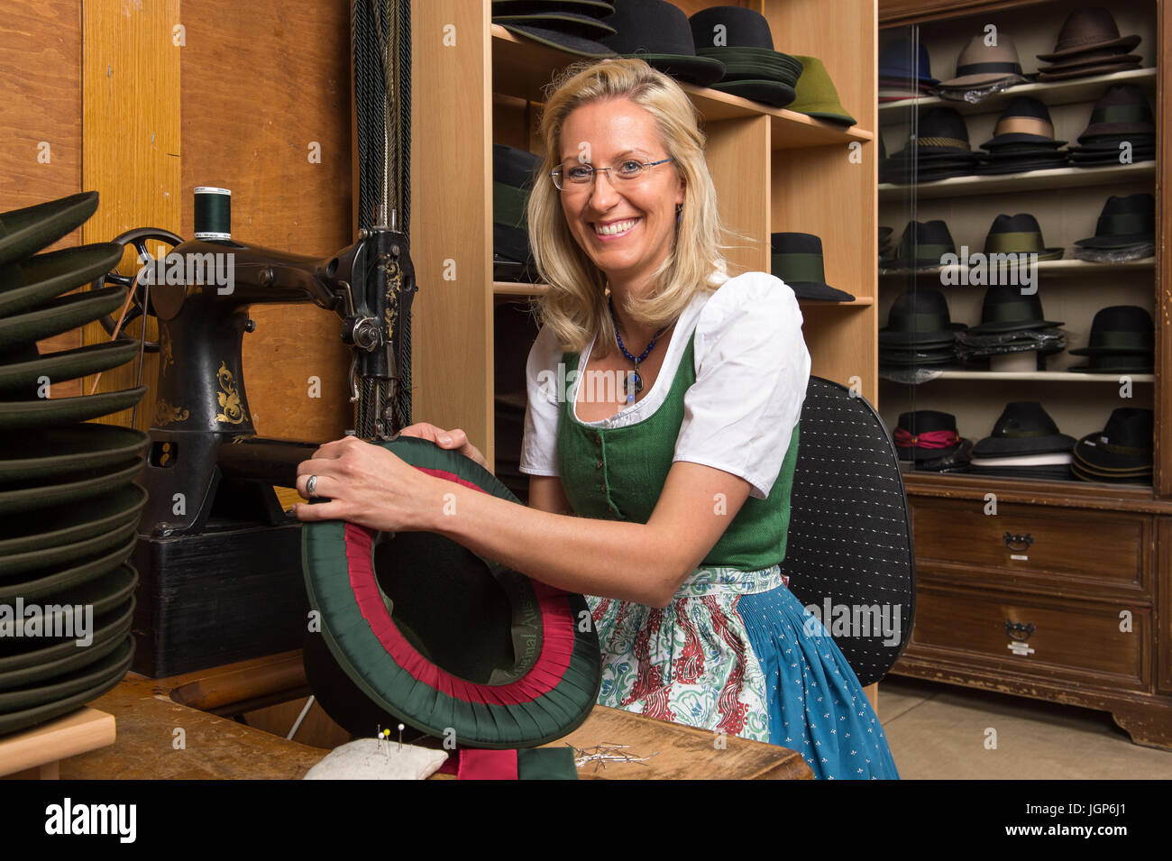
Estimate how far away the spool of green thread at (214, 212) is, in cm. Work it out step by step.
Opposite edges: (212, 186), (212, 239)
Real size ≈ 6.8 cm
Size in the image = 239 − 186 = 53 px
Focal length ≈ 1010 px
Distance from the camera = focal length × real size / size in the image = 1010 × 6.8 / 53 = 129.6 cm
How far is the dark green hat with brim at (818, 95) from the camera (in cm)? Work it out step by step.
Opposite edges: (794, 55), (855, 123)
Real size ≈ 24.4 cm
Size in the image = √((855 − 794)² + (123 − 55)²) = 91 px
Distance from the camera = focal length × real size / size in the image = 1010 × 24.4 / 91 = 270.8 cm
